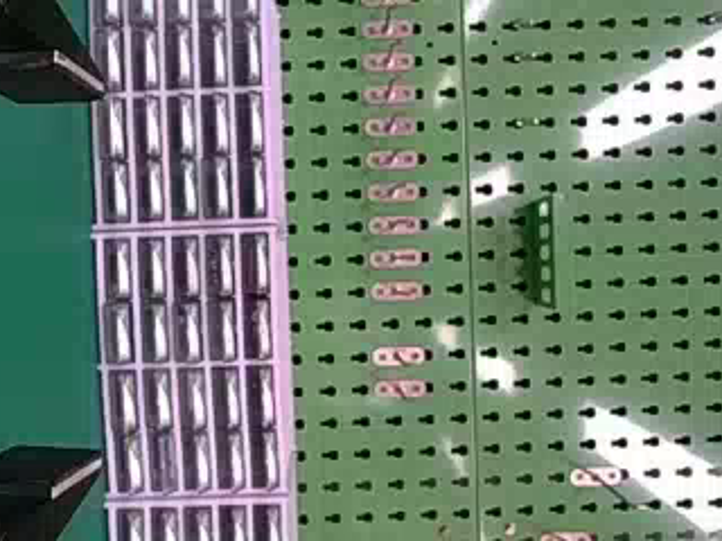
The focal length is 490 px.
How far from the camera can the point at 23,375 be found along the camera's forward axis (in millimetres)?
432

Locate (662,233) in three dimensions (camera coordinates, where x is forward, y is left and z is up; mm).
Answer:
(764, -459, 57)

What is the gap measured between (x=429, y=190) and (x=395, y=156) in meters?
0.073

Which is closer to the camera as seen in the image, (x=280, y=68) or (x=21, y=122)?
(x=21, y=122)

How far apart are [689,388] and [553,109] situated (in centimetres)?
47.8

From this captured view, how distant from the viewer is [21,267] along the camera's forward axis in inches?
17.12

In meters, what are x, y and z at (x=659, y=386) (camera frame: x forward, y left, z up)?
(0.766, -0.459, -0.179)

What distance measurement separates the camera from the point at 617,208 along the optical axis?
76.0 cm

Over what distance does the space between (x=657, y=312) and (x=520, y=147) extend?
32.9cm

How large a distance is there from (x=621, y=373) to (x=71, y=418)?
2.482 ft

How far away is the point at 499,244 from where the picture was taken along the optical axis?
0.754m

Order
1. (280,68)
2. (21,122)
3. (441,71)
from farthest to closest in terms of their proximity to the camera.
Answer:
(441,71) → (280,68) → (21,122)

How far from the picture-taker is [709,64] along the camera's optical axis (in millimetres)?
766

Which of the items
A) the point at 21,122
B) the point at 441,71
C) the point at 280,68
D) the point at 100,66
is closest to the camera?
the point at 21,122

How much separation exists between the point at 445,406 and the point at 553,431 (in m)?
0.171

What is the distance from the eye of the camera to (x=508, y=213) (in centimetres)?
75.5

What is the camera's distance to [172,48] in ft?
1.893

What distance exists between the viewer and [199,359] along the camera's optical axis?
580 millimetres

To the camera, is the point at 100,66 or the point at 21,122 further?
the point at 100,66

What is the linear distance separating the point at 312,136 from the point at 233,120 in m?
0.178

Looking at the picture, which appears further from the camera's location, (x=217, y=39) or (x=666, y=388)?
(x=666, y=388)

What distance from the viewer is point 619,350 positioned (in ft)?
2.519

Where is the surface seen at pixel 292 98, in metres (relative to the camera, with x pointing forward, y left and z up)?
(0.738, 0.106, 0.263)
